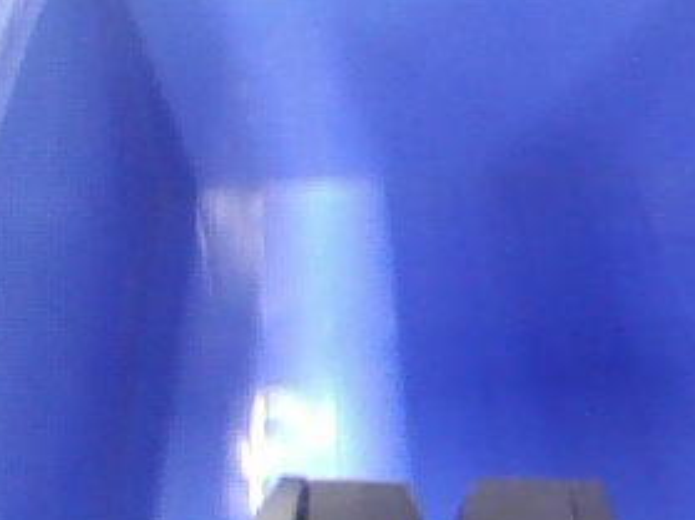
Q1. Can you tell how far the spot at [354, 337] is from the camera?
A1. 547 millimeters

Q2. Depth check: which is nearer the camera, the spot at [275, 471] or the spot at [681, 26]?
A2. the spot at [275, 471]

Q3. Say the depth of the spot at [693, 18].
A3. 583 millimeters

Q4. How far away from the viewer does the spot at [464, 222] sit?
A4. 606 millimeters

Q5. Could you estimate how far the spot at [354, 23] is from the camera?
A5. 581 millimeters

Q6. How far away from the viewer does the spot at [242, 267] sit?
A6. 590 millimeters

